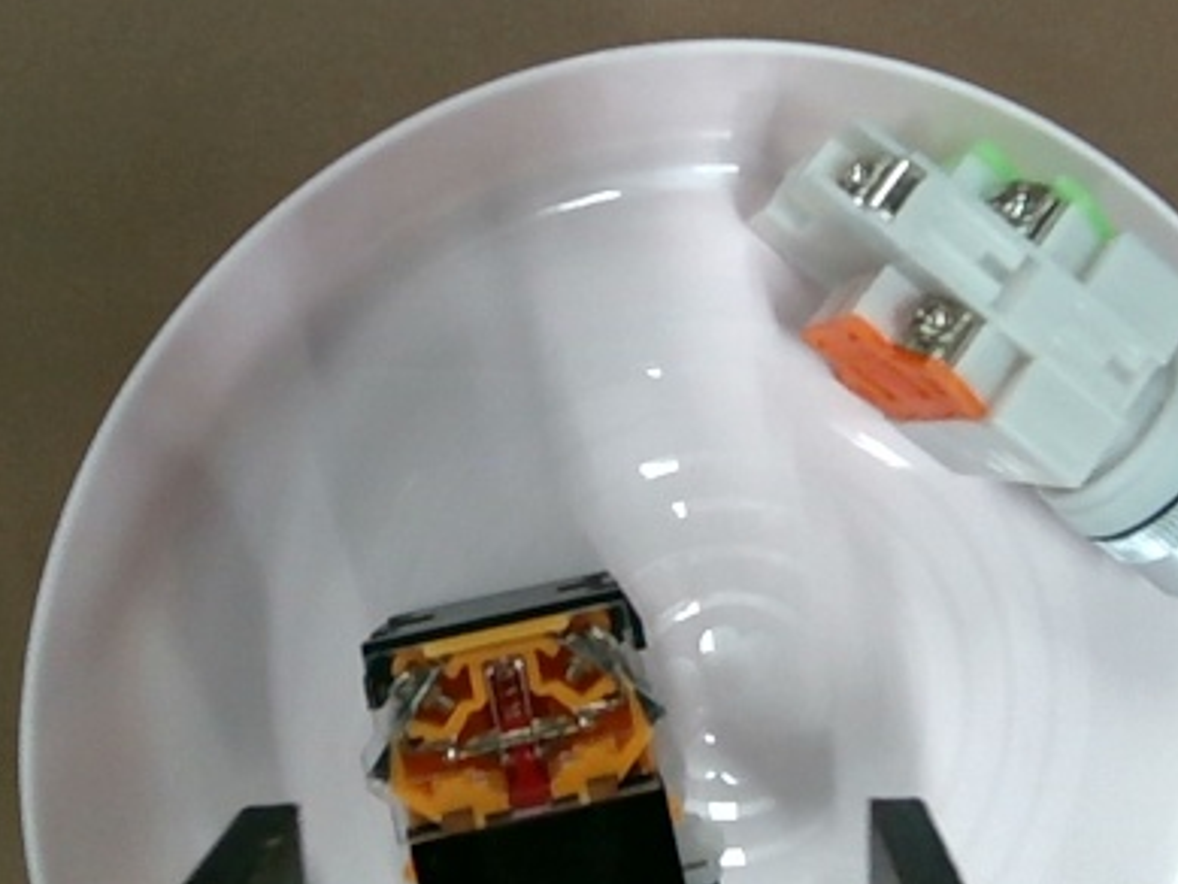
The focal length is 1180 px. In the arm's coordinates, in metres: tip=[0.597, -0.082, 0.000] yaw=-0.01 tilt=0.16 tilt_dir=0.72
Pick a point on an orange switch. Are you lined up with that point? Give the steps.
Orange switch: at (534, 776)
Going straight down, the gripper lands at: (584, 840)
Error right in the image ≈ -0.007 m
Error up in the image ≈ 0.016 m
Image right, in the arm's axes = (cos(yaw), sin(yaw)) = (cos(-0.01), sin(-0.01)) = (1.000, -0.010)
Image up, in the arm's axes = (-sin(yaw), cos(yaw)) = (0.010, 1.000)
Move = error right × image right + error up × image up = -0.007 × (1.000, -0.010) + 0.016 × (0.010, 1.000) = (-0.007, 0.016) m
Target = tip + move = (0.597, -0.082) + (-0.007, 0.016) = (0.590, -0.066) m
Length of the move = √((-0.007)² + 0.016²) = 0.017 m
Lined up (within 0.02 m)? 0.017 < 0.02, so yes
